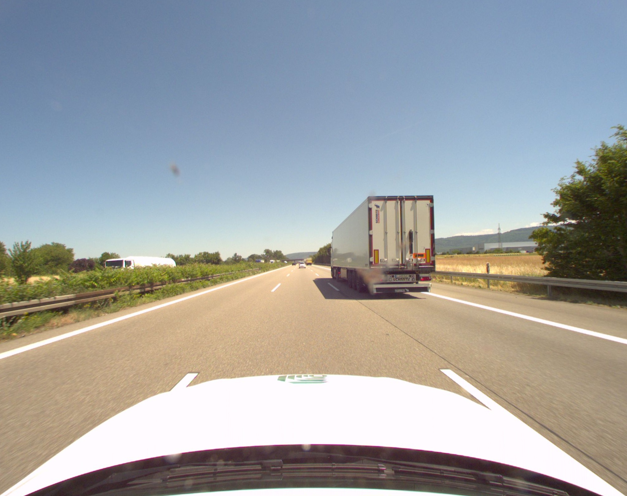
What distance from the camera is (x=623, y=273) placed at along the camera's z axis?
459 inches

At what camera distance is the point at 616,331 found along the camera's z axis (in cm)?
642

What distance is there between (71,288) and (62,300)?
0.81m

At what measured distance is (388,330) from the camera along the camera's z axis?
6.68 meters

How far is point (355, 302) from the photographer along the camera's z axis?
11.4m

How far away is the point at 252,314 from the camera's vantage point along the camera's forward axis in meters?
8.98

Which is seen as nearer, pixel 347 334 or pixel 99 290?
pixel 347 334

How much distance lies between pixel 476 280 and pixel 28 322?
2235 cm

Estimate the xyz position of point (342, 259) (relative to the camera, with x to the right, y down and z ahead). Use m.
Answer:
(1.80, 0.79, 20.22)

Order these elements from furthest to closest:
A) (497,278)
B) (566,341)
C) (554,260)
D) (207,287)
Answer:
1. (207,287)
2. (497,278)
3. (554,260)
4. (566,341)

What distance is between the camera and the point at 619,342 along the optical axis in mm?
5618

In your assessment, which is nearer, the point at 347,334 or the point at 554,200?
the point at 347,334

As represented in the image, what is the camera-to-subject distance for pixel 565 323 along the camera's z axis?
23.9ft

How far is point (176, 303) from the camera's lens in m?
11.3

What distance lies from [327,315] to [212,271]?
15.8 meters

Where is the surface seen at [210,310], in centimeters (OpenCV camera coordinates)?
(-341, 201, 973)

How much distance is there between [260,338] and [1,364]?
13.5ft

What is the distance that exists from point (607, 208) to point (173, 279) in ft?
62.4

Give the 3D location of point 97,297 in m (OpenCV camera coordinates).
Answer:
(-7.07, 1.58, 9.51)

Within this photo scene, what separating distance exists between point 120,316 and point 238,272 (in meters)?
22.3

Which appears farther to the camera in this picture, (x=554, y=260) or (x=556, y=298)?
(x=554, y=260)

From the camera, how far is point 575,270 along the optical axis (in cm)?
1336

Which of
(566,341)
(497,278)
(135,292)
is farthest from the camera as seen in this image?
(497,278)
